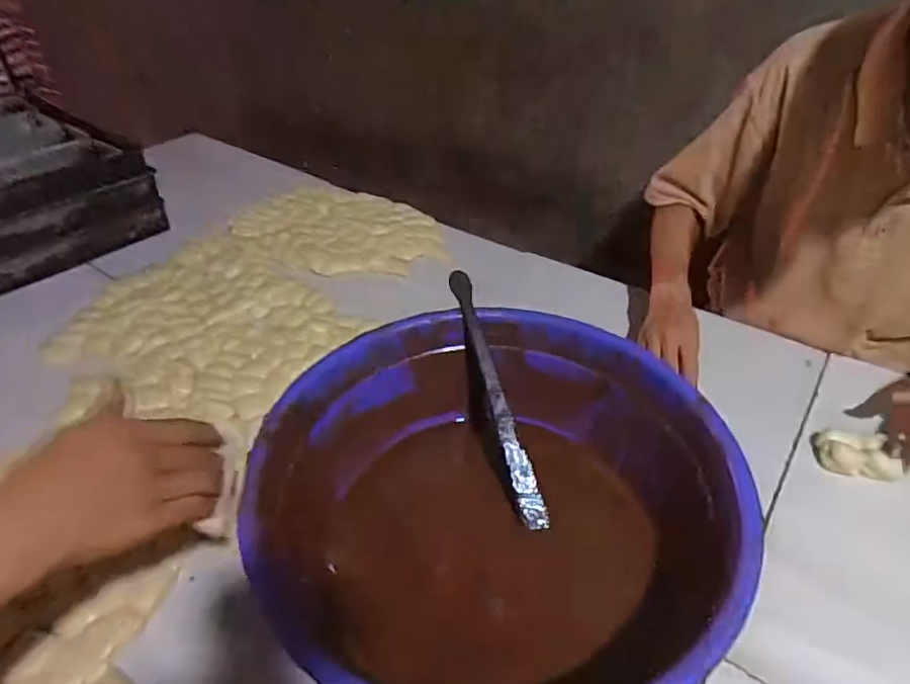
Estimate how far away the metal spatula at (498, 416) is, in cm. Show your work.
Edge pixels: (449, 274), (536, 531)
Physical size ≈ 29.3 cm
Size in pixels = √((536 - 449)² + (531 - 274)²) = 271 px
Focal length ≈ 590 px
Depth = focal length × physical size / size in pixels = 590 × 29.3 / 271 = 63.8 cm
